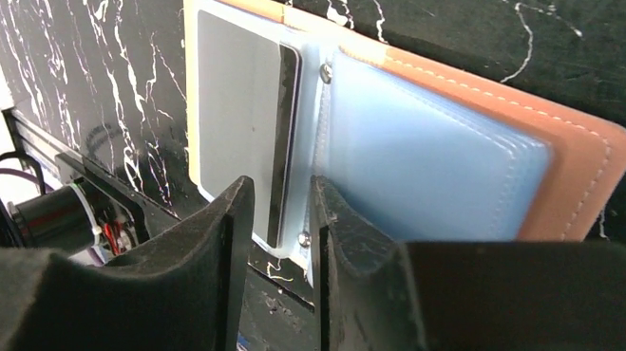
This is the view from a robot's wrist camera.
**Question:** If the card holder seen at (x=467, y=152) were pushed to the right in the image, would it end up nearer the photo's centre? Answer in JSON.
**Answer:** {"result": "no"}

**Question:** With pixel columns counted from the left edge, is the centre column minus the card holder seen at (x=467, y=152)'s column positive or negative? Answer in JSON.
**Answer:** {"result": "negative"}

